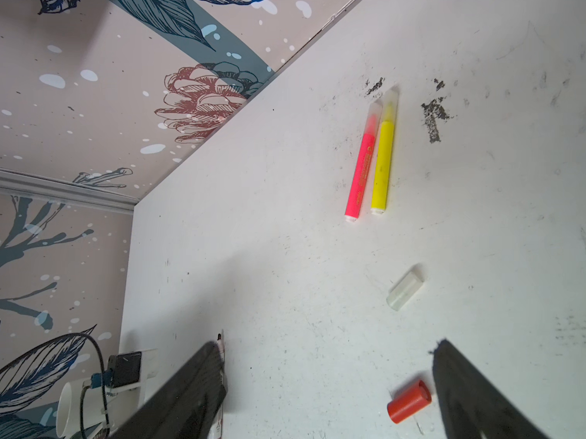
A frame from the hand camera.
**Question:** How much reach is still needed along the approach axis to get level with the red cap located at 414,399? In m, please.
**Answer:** about 0.069 m

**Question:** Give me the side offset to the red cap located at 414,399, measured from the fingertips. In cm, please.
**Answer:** right by 7.5 cm

